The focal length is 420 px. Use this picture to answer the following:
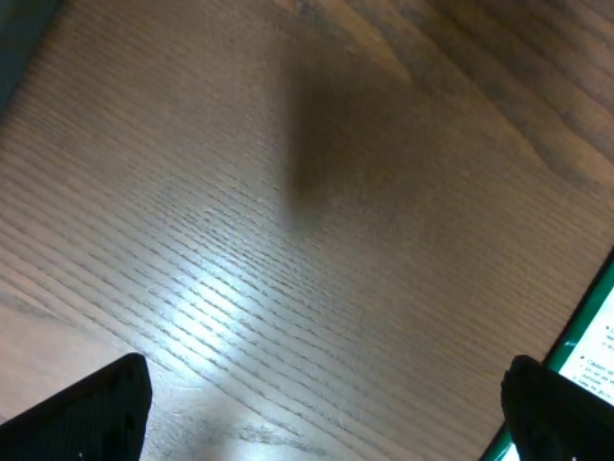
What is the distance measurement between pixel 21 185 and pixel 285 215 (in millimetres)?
126

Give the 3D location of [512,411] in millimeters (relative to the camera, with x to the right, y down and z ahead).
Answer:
(46, 40, 90)

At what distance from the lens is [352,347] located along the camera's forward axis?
8.26 inches

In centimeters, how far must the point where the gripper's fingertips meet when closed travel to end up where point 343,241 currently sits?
11.1

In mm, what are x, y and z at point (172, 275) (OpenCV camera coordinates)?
(-66, 22, 206)

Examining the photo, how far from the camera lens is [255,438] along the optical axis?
219 millimetres

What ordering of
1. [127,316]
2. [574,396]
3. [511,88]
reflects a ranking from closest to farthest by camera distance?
[574,396] < [511,88] < [127,316]

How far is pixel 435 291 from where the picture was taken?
0.204 metres

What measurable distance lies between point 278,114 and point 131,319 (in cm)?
12.4

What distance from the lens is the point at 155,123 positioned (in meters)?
0.194

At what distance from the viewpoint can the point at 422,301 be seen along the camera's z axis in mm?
205

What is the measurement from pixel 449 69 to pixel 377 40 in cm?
3.6

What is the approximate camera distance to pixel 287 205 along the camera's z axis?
0.199 meters

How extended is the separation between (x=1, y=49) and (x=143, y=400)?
6.43 inches

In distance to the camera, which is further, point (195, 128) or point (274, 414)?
point (274, 414)

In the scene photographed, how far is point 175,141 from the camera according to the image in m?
0.196

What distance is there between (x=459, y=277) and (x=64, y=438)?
17.8 centimetres

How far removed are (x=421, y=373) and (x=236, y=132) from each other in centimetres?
15.1

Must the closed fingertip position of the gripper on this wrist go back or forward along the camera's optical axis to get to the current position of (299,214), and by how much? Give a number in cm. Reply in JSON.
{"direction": "forward", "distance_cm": 10.5}

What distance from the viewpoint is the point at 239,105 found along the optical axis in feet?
0.632

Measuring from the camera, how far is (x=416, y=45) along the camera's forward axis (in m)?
0.187

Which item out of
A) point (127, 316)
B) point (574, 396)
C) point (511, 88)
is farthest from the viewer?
point (127, 316)

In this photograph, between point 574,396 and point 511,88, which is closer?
point 574,396

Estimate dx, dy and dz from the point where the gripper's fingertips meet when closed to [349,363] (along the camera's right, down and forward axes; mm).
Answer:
(19, 34, 116)

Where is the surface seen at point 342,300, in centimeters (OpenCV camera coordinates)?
(1.8, 3.5, 20.6)

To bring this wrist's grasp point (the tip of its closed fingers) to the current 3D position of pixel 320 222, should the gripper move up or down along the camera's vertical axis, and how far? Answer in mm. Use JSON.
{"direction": "up", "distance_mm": 38}

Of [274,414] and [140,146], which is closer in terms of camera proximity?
[140,146]
